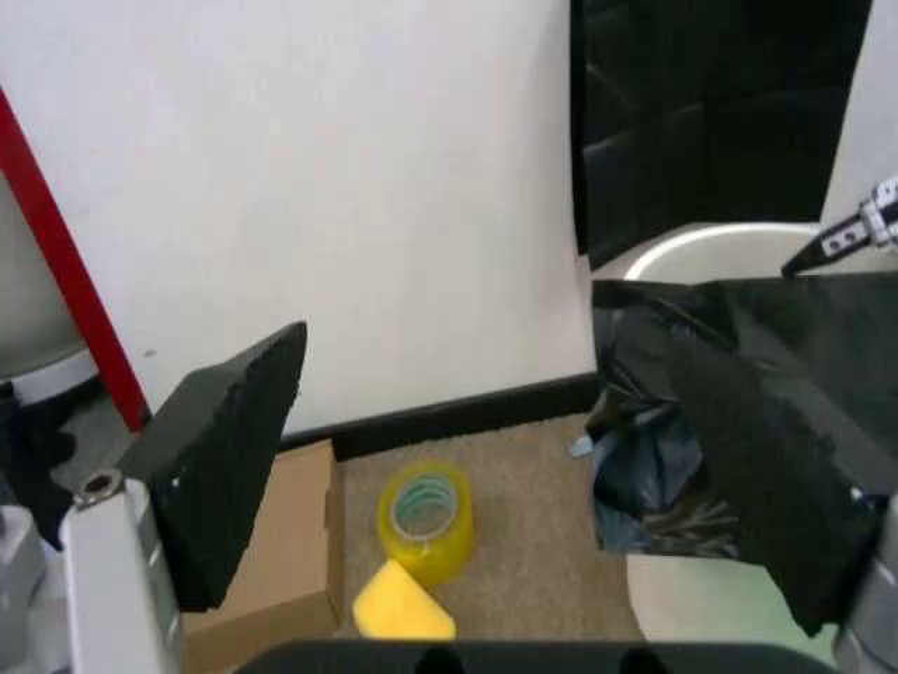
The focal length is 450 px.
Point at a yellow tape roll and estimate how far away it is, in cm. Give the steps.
Location: (425, 511)
Opposite edges: (378, 524), (472, 524)
Apparent span = 472 - 378 = 94 px
Real span ≈ 11.8 cm
Distance from the camera = focal length * real span / apparent span = 450 * 11.8 / 94 = 56.5 cm
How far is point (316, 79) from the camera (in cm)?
49.5
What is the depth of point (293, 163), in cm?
53.2
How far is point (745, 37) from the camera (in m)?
0.48
